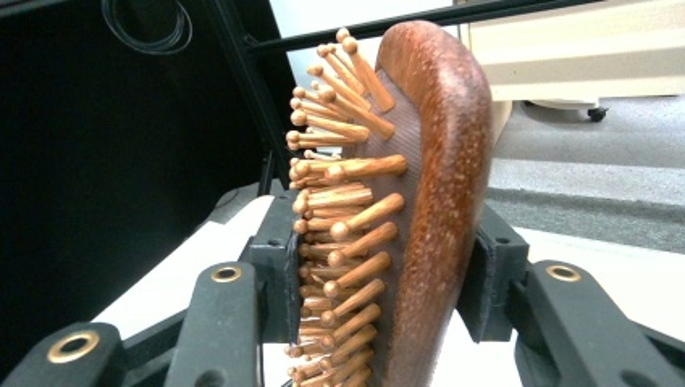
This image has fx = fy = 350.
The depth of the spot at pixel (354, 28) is 98.7 cm.
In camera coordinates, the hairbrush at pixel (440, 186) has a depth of 6.2 cm.
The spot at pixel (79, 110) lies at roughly 107.1 cm from the camera.
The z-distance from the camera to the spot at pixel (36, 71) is 97.0 cm.
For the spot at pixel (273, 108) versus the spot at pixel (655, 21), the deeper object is the spot at pixel (273, 108).
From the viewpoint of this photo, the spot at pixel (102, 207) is 116.2 cm away.
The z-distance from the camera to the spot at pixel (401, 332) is 7.2 cm.
